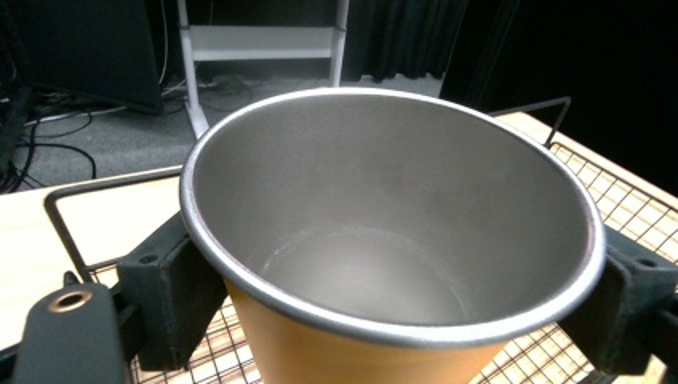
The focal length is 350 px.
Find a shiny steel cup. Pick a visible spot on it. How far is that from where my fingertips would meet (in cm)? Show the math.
Where the fingertips would meet: at (368, 215), depth: about 11.4 cm
Shiny steel cup: at (397, 228), depth: about 12.2 cm
Ahead = object depth - fingertip depth = 12.2 - 11.4 = 0.8 cm
Right of the fingertips: about 1.1 cm
Down from the fingertips: about 0.5 cm
Total distance = sqrt(ahead^2 + right^2 + down^2) = sqrt(0.8^2 + 1.1^2 + 0.5^2) = 1.4 cm
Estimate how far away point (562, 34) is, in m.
1.133
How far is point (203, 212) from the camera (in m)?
0.063
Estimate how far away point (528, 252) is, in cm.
7.9
